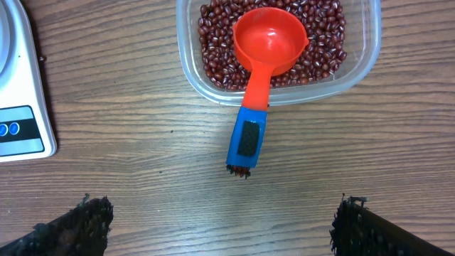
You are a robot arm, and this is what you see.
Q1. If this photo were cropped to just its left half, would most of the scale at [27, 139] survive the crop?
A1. yes

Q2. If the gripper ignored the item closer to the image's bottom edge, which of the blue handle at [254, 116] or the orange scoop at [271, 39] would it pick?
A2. the orange scoop

